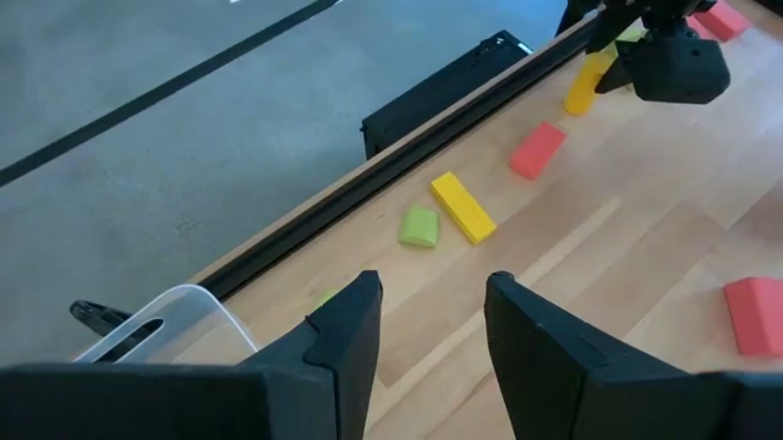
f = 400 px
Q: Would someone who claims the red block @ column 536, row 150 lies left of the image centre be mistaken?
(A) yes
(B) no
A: (A) yes
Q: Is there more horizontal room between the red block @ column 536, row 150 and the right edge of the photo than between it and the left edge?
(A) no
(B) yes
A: (A) no
